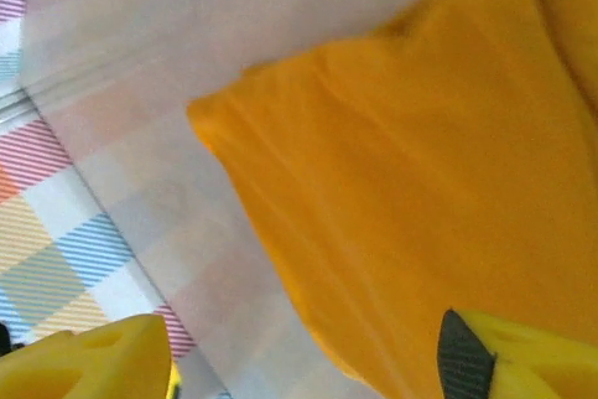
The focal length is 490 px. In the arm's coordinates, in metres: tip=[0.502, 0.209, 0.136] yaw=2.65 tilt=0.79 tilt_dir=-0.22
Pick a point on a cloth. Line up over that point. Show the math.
Cloth: pixel (438, 161)
Spot straight below the gripper: (542, 108)
Offset right in the image ≈ -0.031 m
Offset up in the image ≈ -0.037 m
Image right, in the arm's axes = (cos(yaw), sin(yaw)) = (cos(2.65), sin(2.65)) = (-0.882, 0.472)
Image up, in the arm's axes = (-sin(yaw), cos(yaw)) = (-0.472, -0.882)
Move = offset right × image right + offset up × image up = -0.031 × (-0.882, 0.472) + (-0.037) × (-0.472, -0.882) = (0.045, 0.018) m
Goal = tip + move = (0.502, 0.209) + (0.045, 0.018) = (0.547, 0.227) m
Length of the move = √(0.045² + 0.018²) = 0.048 m
Already lined up (within 0.02 m)? 0.048 ≥ 0.02, so no
